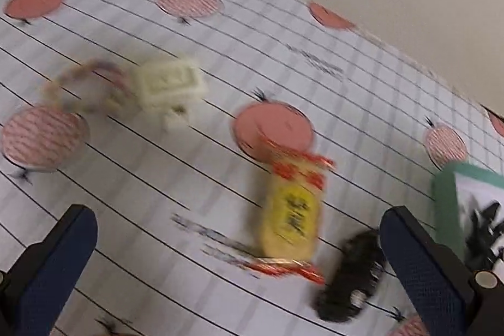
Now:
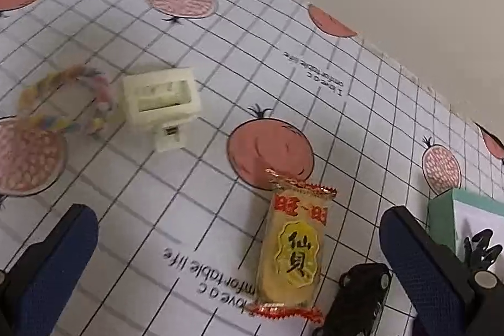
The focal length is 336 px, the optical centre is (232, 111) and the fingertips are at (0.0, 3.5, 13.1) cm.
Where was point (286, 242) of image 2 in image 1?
[285, 206]
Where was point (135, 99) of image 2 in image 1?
[147, 85]
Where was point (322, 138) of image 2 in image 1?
[322, 118]
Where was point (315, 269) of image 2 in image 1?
[314, 232]
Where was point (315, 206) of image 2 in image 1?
[313, 174]
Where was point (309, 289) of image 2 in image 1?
[309, 250]
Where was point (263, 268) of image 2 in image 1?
[264, 230]
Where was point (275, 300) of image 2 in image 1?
[275, 259]
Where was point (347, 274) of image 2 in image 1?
[348, 241]
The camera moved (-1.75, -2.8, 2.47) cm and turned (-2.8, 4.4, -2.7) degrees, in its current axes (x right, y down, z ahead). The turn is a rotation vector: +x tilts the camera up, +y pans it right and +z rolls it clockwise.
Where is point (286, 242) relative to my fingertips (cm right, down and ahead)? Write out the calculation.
Match in image 1: (285, 206)
Lens distortion: too large to triangulate
Depth: about 18.8 cm
Right of the camera: about 3.2 cm
Down from the camera: about 7.8 cm
From the fingertips = (right, down, depth) - fingertips = (3.2, 7.8, 18.8) - (0.0, 3.5, 13.1) = (3.2, 4.3, 5.7) cm
Would the fingertips close on that exact spot? no
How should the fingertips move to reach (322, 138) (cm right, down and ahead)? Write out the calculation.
Match in image 1: (322, 118)
Lens distortion: small
Without the rotation = (322, 118) rotated by (2.8, -4.4, 2.7) degrees = (295, 105)
Disparity in y = 105 - 138 = -33 px
Pixels from centre = 105 - 111 = -6 px
Depth = (focal length * move down - pixels from centre * move ahead) / disparity = (336 * (-2.8) - (-6) * 2.47) / (-33) = (-940.8 - (-14.82)) / (-33) = -925.98 / (-33) = 28.1 cm
Right of the camera: about 7.7 cm
Down from the camera: about 2.4 cm
From the fingertips = (right, down, depth) - fingertips = (7.7, 2.4, 28.1) - (0.0, 3.5, 13.1) = (7.7, -1.1, 15.0) cm
Would the fingertips close on that exact spot? no
